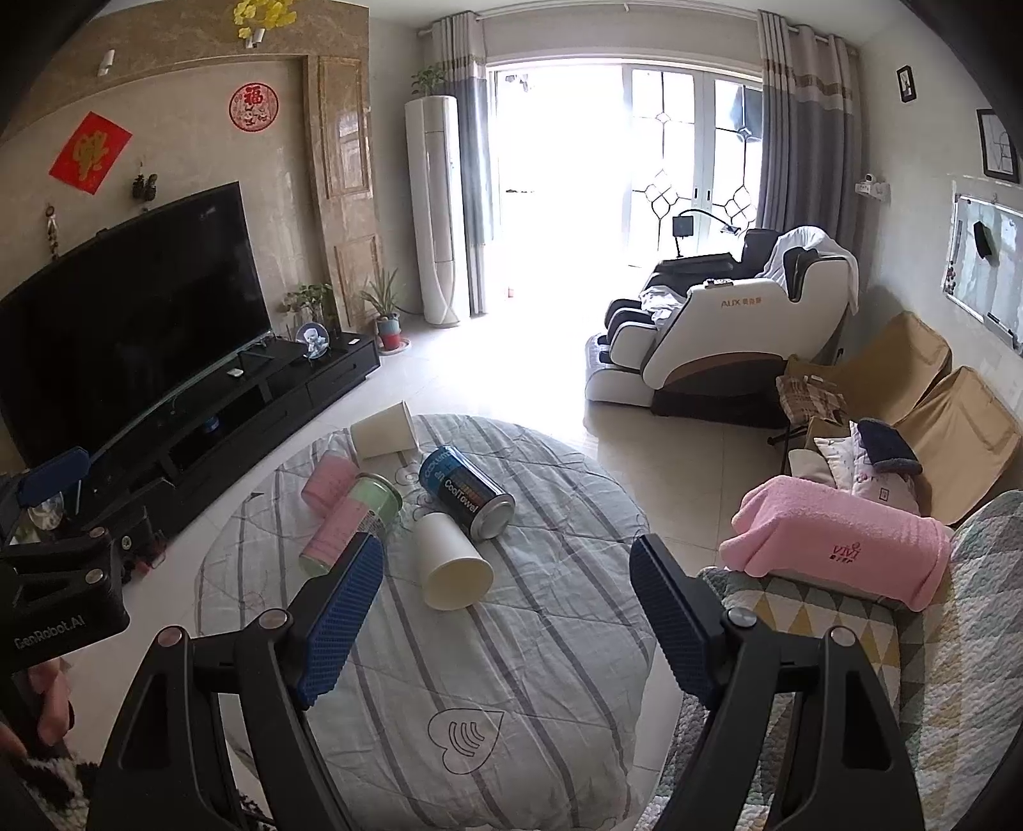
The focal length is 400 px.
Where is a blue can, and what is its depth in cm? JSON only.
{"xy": [481, 506], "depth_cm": 40.9}
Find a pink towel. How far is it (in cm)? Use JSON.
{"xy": [822, 532], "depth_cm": 59.0}
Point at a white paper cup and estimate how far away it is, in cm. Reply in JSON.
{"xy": [456, 578], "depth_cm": 35.1}
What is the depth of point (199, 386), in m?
1.465
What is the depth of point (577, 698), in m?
0.289
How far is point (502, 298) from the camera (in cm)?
318.5
